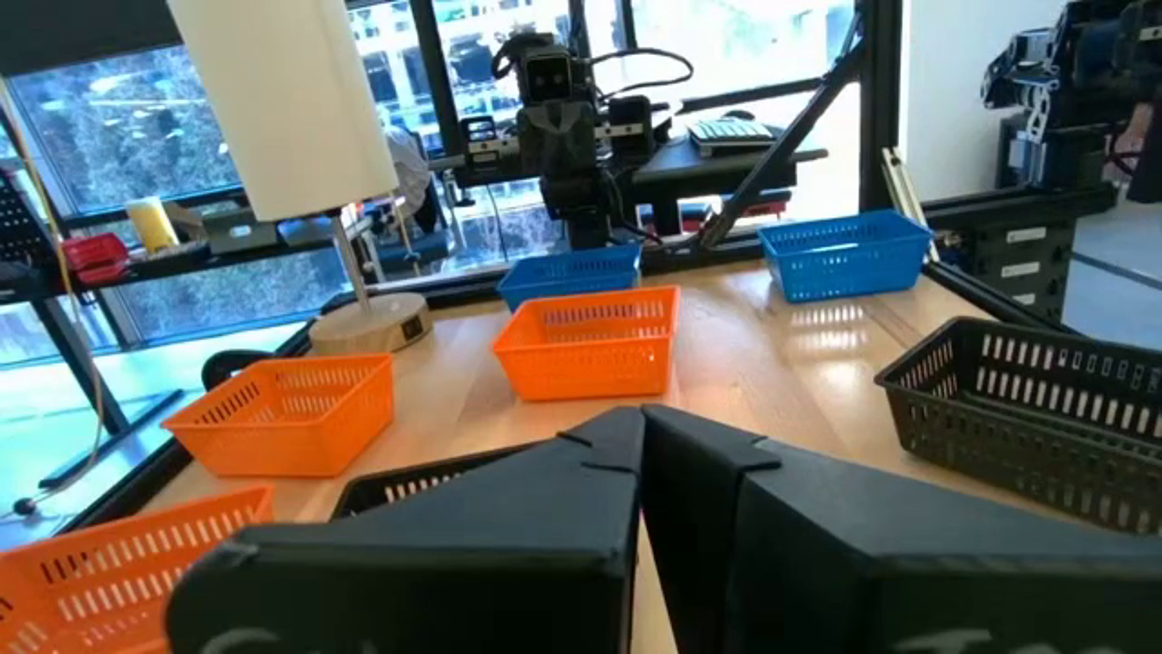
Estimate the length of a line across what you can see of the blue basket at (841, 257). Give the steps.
Physical span ≈ 15.6 cm
Opposite edges: (770, 265), (929, 246)
Span in the image = √((929 − 770)² + (265 − 246)²) = 160 px
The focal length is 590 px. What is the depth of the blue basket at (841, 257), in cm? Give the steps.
Distance = focal length × physical span ÷ span in the image = 590 × 15.6 ÷ 160 = 57.5 cm
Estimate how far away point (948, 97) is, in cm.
204.9
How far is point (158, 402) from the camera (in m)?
2.725
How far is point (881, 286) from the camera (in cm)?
62.3
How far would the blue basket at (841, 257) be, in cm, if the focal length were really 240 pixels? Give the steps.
Distance = focal length × physical span ÷ span in the image = 240 × 15.6 ÷ 160 = 23.4 cm
